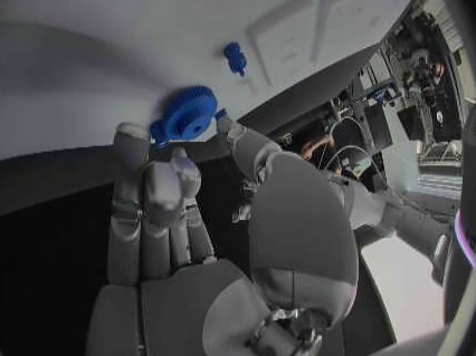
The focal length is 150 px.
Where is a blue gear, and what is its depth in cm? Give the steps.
Pixel: (192, 111)
Endpoints: (157, 147), (211, 92)
Apparent size = sqrt((211 - 157)^2 + (147 - 92)^2) = 77 px
True size ≈ 7.5 cm
Distance from the camera = focal length * true size / apparent size = 150 * 7.5 / 77 = 14.6 cm
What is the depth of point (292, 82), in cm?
20.2
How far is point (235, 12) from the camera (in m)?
0.072
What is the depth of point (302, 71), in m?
0.175
